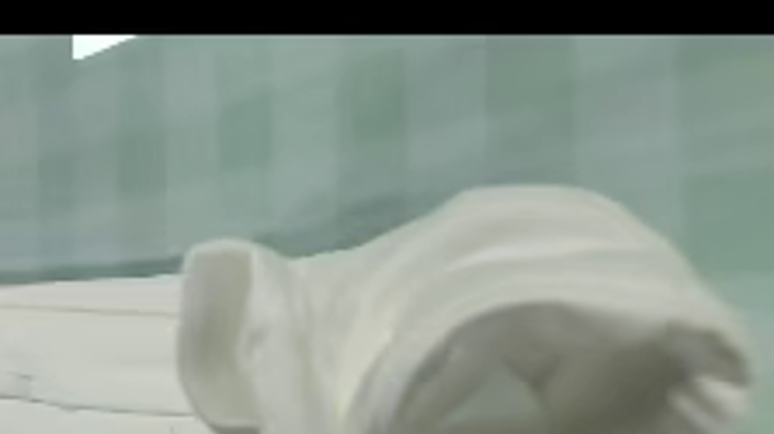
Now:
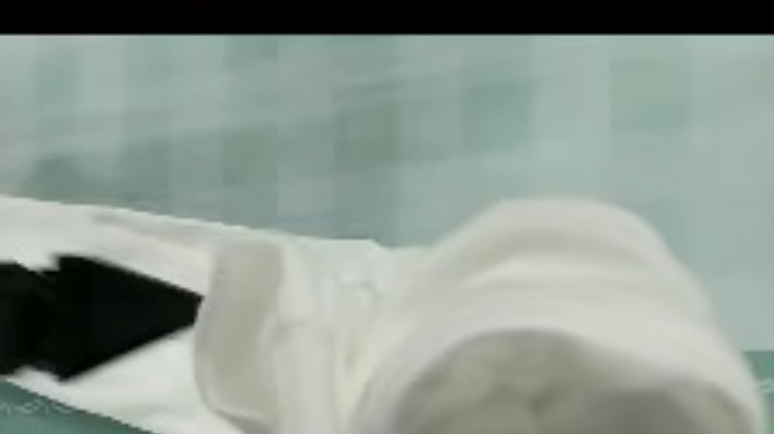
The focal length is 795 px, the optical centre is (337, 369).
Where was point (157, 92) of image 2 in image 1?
[153, 208]
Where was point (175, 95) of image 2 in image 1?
[170, 213]
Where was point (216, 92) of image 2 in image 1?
[210, 211]
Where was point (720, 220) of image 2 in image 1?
out of view
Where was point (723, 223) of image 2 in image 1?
out of view
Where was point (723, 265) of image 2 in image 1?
out of view
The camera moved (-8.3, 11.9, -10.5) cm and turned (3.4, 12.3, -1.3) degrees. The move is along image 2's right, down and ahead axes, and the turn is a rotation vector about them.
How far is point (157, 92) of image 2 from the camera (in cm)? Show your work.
Same point in image 1: (153, 208)
Lens distortion: small
Without the rotation = (153, 208) rotated by (-3.4, -12.3, 1.3) degrees = (-33, 240)
Parallax in x = -33 − 157 = -190 px
Pixels from centre = -33 − 337 = -370 px
Depth = (focal length × move right − pixels from centre × move ahead) ÷ parallax = (795 × (-8.3) − (-370) × (-10.5)) ÷ (-190) = (-6598.5 − 3885) ÷ (-190) = -10483.5 ÷ (-190) = 55.2 cm
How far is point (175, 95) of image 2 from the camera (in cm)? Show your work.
Same point in image 1: (170, 213)
Lens distortion: small
Without the rotation = (170, 213) rotated by (-3.4, -12.3, 1.3) degrees = (-13, 246)
Parallax in x = -13 − 175 = -188 px
Pixels from centre = -13 − 337 = -350 px
Depth = (focal length × move right − pixels from centre × move ahead) ÷ parallax = (795 × (-8.3) − (-350) × (-10.5)) ÷ (-188) = (-6598.5 − 3675) ÷ (-188) = -10273.5 ÷ (-188) = 54.6 cm
